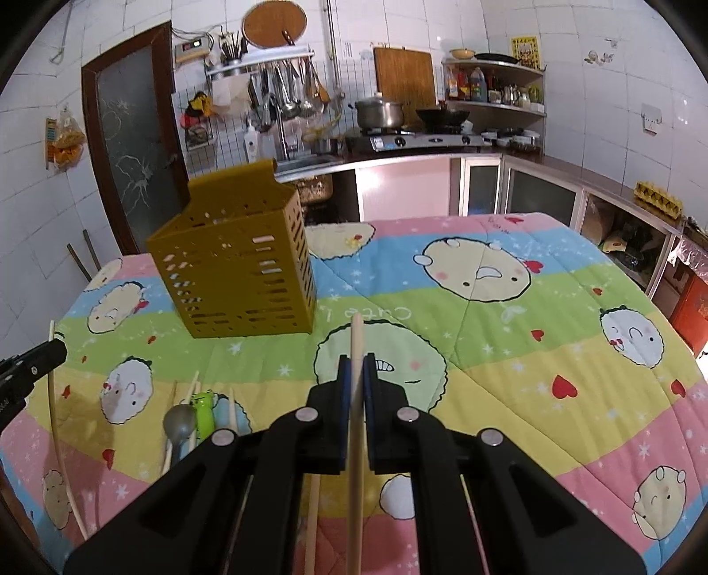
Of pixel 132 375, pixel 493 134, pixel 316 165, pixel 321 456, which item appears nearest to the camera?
pixel 321 456

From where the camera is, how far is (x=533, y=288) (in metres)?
0.27

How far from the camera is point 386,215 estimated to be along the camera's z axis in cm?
128.2

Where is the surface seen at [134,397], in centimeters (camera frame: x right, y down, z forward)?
(-23.6, 11.5, 20.4)

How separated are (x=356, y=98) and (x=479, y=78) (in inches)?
35.13

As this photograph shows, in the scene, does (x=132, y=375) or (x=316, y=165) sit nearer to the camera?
(x=132, y=375)

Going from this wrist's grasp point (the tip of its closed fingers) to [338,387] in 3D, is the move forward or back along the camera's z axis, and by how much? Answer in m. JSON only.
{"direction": "back", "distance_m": 0.034}

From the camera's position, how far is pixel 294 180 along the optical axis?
0.97 m

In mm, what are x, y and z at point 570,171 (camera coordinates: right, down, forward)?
(1134, -623, 995)

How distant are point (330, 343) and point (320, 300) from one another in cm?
7.1

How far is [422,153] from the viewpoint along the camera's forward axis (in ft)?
3.69

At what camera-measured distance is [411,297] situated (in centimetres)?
29.3

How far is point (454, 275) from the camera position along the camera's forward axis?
31.3 cm

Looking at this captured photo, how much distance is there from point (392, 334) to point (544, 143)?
2.02 m

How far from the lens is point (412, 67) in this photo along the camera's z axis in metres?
1.30

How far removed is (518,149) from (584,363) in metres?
1.75

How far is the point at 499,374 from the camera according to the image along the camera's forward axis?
19.8cm

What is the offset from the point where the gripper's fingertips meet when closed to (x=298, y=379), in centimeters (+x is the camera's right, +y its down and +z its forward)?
(-5.0, 4.0, 9.1)

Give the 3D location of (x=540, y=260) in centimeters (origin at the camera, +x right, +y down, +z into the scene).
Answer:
(25.7, -4.1, 31.3)

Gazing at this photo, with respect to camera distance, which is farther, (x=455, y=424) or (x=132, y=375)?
(x=132, y=375)

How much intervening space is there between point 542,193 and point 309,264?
1.39 meters

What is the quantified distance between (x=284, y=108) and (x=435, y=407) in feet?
4.88

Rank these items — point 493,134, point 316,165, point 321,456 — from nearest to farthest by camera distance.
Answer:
point 321,456
point 316,165
point 493,134

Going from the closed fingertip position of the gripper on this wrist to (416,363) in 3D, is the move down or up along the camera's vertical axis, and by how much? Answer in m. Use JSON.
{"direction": "down", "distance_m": 0.026}

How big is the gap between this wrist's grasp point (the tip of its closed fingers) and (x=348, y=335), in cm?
12.6

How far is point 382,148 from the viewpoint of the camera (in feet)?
3.56

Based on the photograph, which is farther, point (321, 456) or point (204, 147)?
point (204, 147)
